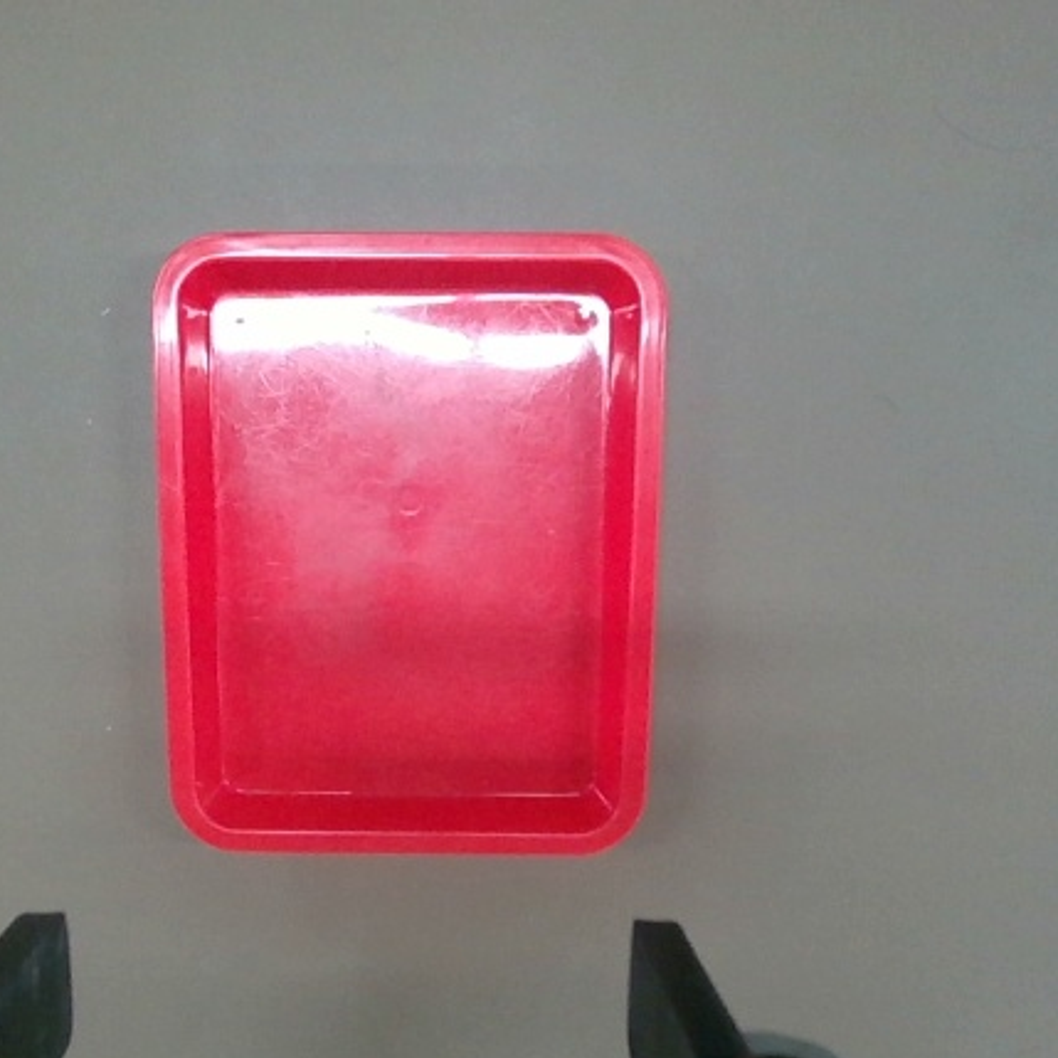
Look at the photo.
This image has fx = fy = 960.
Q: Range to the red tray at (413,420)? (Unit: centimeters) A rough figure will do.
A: 52 cm
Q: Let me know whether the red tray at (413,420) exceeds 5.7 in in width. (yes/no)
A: yes
